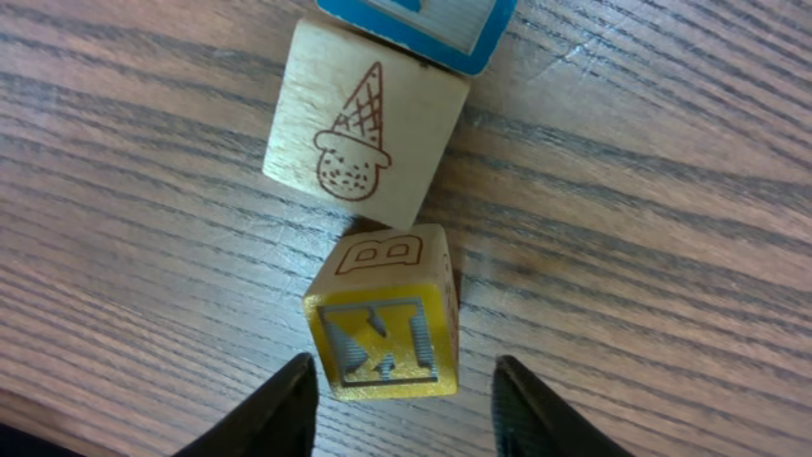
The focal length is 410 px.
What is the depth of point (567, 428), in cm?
6.1
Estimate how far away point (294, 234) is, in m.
0.116
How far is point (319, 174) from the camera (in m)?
0.076
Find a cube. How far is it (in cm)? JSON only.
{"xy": [382, 309], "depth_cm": 8.5}
